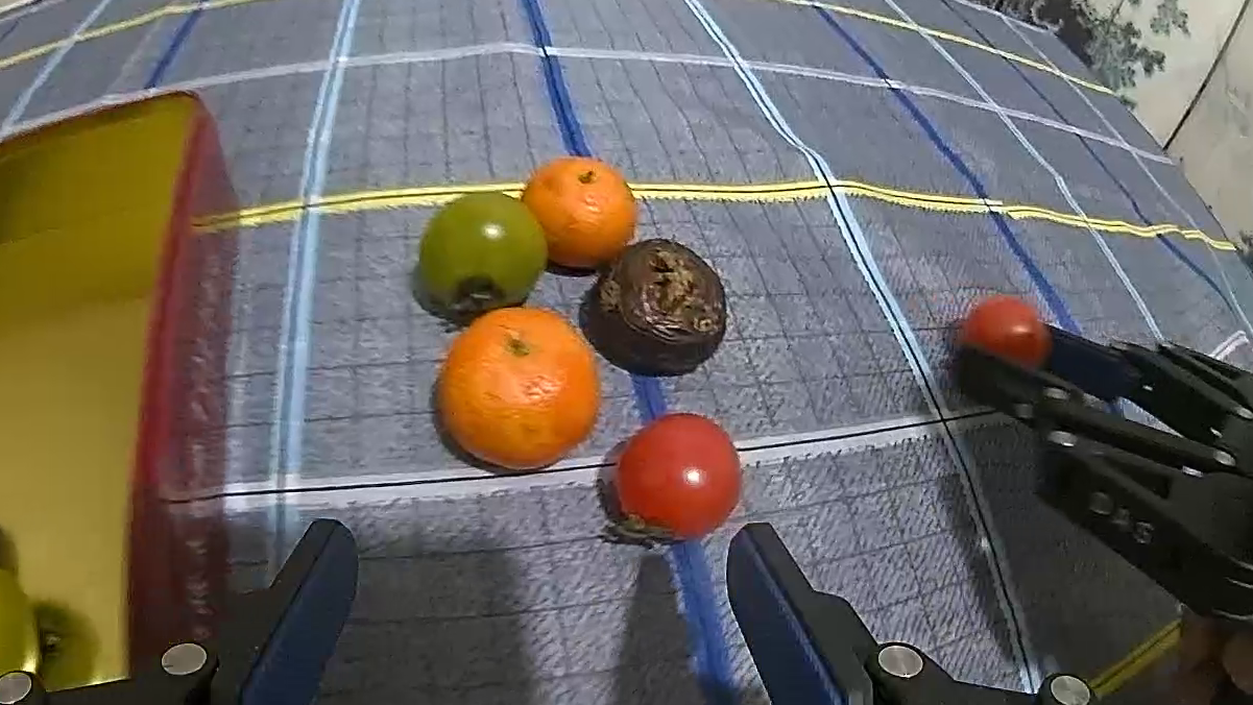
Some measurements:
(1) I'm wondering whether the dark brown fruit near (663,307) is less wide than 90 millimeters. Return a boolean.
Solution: true
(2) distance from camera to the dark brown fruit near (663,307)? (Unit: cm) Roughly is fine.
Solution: approximately 17 centimeters
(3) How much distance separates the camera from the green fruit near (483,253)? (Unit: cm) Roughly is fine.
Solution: approximately 17 centimeters
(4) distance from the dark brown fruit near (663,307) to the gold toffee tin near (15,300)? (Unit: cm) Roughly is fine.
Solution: approximately 23 centimeters
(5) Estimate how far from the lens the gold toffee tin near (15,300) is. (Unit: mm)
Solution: approximately 182 millimeters
